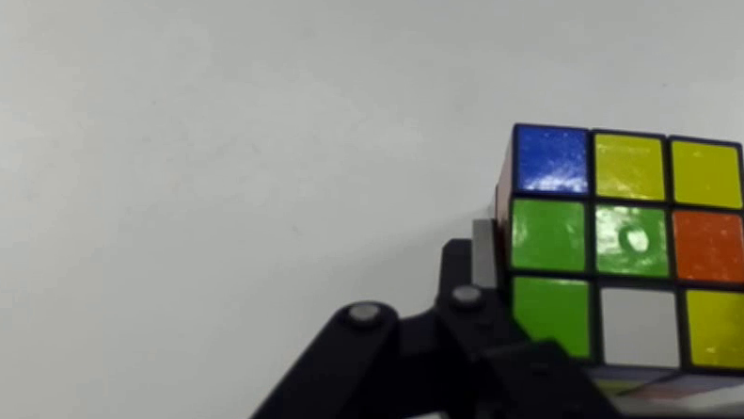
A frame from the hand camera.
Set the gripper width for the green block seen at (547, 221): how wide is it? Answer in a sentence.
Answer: The real width of the green block seen at (547, 221) is roughly 0.7 inches.
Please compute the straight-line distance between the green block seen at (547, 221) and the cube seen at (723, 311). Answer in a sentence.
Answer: The distance of the green block seen at (547, 221) from the cube seen at (723, 311) is about 1.7 inches.
